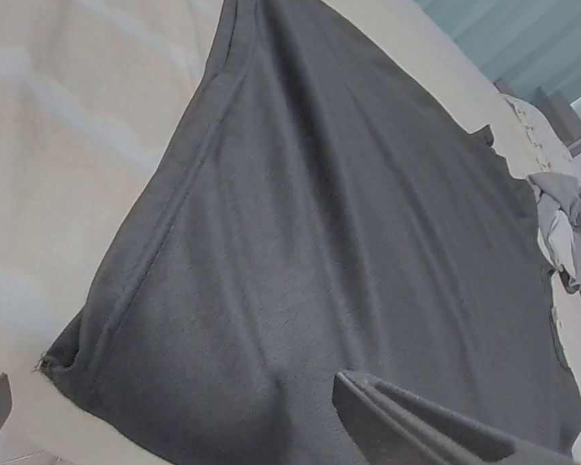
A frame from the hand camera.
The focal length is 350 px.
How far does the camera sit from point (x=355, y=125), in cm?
25.2 cm

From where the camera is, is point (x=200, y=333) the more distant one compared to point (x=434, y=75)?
no

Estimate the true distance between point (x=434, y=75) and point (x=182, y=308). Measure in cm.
61.6 cm

